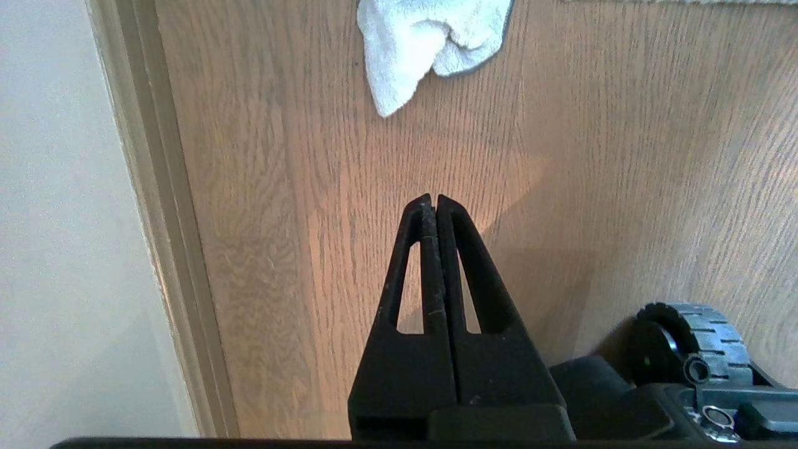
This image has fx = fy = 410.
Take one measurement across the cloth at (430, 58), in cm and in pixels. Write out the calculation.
Actual size ≈ 12.9 cm
Opposite edges: (364, 58), (490, 58)
Apparent size = 490 - 364 = 126 px
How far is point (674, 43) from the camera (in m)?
0.412
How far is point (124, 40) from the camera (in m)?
0.367
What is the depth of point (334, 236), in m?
0.512
